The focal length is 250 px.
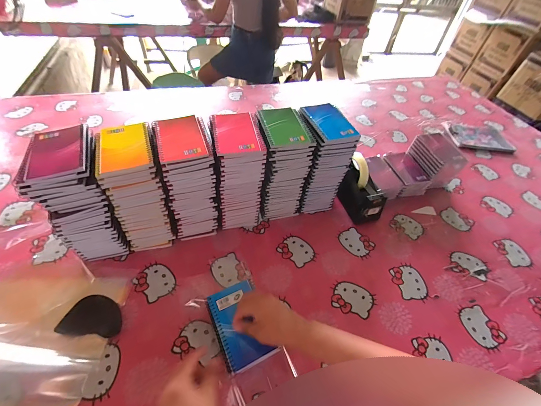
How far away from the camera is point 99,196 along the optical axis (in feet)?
1.49

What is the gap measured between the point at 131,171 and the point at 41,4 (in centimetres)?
215.2

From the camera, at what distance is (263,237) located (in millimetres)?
622

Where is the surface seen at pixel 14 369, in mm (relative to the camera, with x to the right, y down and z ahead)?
(-422, 274, 413)

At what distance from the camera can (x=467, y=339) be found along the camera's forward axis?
50.4 centimetres

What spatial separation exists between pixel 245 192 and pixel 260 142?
0.12 metres

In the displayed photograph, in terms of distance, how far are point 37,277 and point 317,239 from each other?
1.989 ft

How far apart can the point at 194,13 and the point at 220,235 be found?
6.312 ft

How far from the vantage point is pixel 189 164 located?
45.0 cm

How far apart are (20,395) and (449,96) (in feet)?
5.55

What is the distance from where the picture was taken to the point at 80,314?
18.49 inches

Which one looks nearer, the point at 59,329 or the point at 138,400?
the point at 138,400

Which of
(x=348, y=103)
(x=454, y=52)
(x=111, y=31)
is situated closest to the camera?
(x=348, y=103)

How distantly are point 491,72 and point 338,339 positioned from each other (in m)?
2.44

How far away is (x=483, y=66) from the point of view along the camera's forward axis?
1894mm

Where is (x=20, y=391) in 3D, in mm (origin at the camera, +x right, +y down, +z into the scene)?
(-396, 299, 399)

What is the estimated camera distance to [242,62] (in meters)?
1.71

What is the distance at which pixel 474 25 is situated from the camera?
190.3cm

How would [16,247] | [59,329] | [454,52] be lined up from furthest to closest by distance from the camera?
[454,52] → [16,247] → [59,329]

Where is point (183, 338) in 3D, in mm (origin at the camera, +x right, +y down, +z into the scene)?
(-162, 252, 468)

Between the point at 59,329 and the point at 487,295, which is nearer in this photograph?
the point at 59,329

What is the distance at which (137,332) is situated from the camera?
46.8 centimetres

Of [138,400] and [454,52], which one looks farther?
[454,52]
